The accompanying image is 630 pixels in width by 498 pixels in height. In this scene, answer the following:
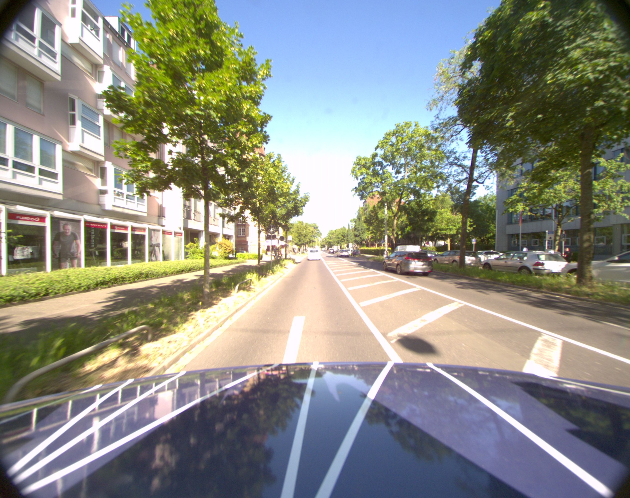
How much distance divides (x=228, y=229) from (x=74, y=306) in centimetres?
2413

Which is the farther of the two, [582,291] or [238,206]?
[238,206]

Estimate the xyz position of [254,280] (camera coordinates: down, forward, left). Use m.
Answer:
(1.19, 9.21, 2.55)

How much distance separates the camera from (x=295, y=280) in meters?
12.1

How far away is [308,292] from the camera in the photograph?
28.2 feet

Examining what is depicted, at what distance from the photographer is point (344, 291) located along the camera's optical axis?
8.35 m

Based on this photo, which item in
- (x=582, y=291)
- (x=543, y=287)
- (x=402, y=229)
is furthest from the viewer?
(x=402, y=229)

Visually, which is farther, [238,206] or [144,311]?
[238,206]

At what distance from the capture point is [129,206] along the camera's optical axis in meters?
14.5

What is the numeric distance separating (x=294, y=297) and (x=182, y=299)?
11.2 ft

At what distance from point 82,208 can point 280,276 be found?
1138cm

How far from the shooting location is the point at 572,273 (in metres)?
9.38

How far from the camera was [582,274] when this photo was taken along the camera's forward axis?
24.5 ft

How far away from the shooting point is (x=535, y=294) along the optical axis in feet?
26.5

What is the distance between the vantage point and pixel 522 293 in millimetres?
8550

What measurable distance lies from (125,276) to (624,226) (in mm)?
40800

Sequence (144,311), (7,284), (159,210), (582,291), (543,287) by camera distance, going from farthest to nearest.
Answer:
1. (159,210)
2. (543,287)
3. (582,291)
4. (7,284)
5. (144,311)

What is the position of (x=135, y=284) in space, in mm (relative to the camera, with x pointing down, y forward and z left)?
(1278, 8626, 7059)

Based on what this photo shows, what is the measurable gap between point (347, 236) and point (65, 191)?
163 feet

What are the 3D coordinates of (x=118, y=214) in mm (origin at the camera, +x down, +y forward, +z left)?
(-2388, 14332, 12795)

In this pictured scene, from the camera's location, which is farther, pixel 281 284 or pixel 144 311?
pixel 281 284

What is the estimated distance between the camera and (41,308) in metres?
5.49

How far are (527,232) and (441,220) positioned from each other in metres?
13.9
